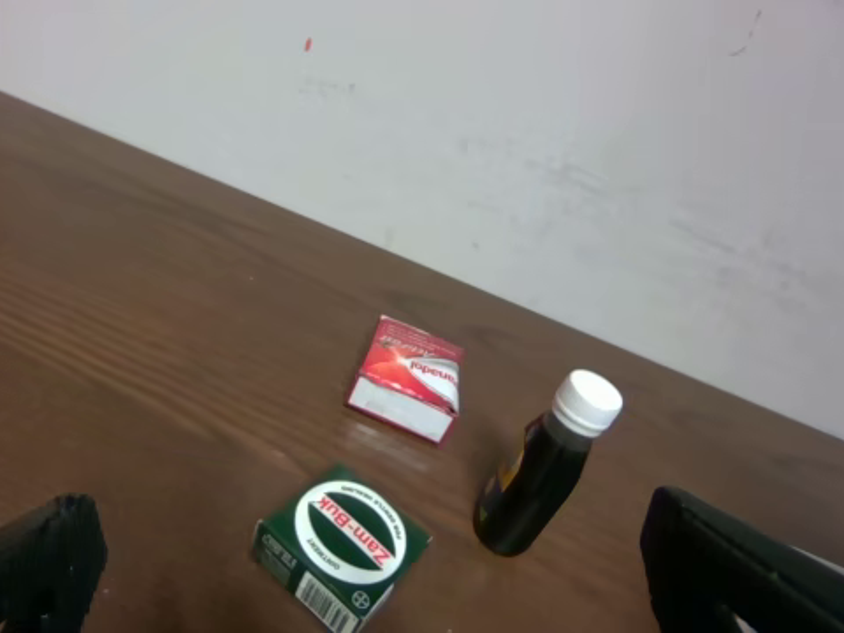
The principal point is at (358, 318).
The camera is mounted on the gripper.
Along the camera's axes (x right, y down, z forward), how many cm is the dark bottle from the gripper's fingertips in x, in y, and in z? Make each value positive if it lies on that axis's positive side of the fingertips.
(8.8, 5.9, 20.6)

